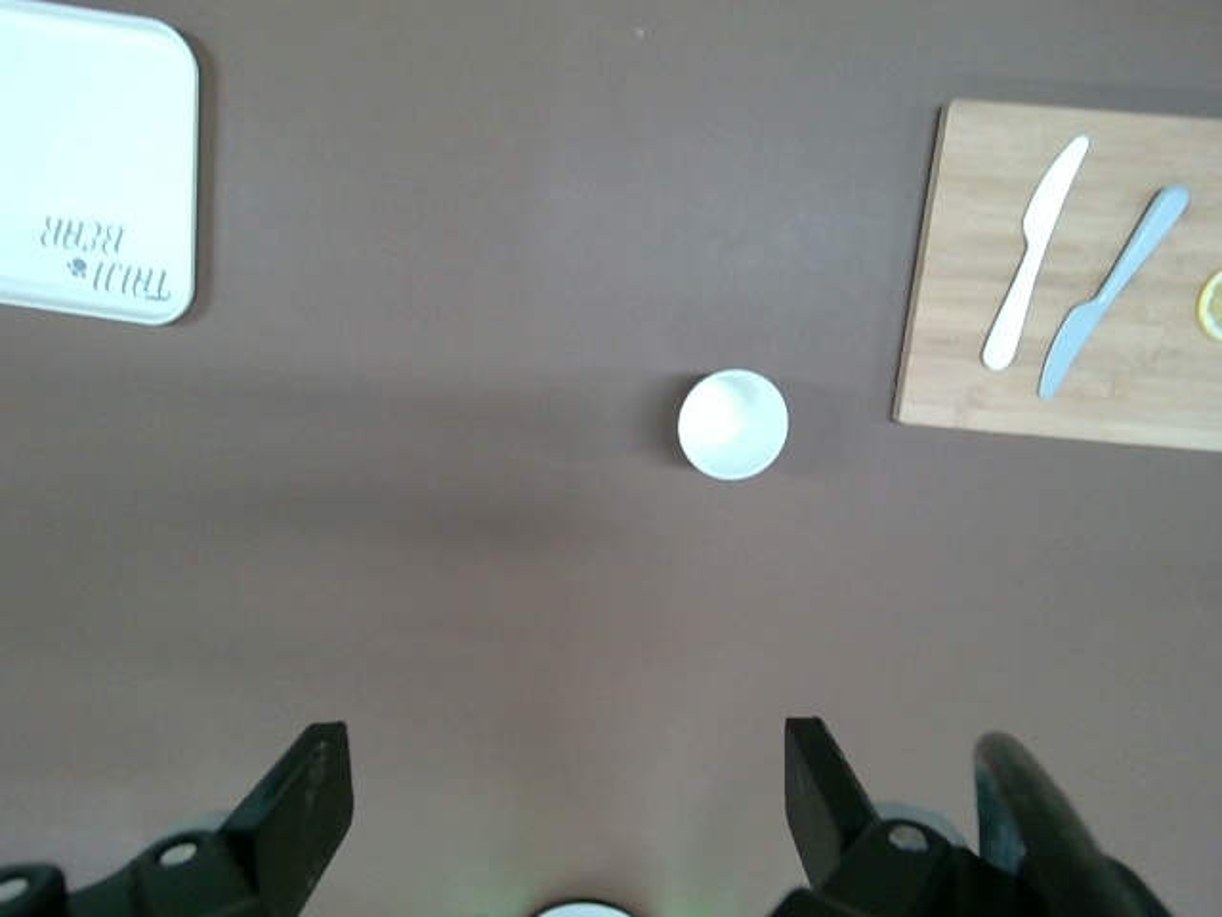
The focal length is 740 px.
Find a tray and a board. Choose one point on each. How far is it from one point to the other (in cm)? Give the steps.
Tray: at (96, 161), depth ≈ 56.6 cm
Board: at (965, 230), depth ≈ 55.1 cm
Difference across the image ≈ 66.7 cm
Depth difference = 56.6 − 55.1 = 1.5 cm
Straight-line distance = √(difference across the image² + depth difference²) = √(66.7² + 1.5²) = 66.7 cm
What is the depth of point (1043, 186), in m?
0.542
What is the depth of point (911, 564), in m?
0.620
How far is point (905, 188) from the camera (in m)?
0.559
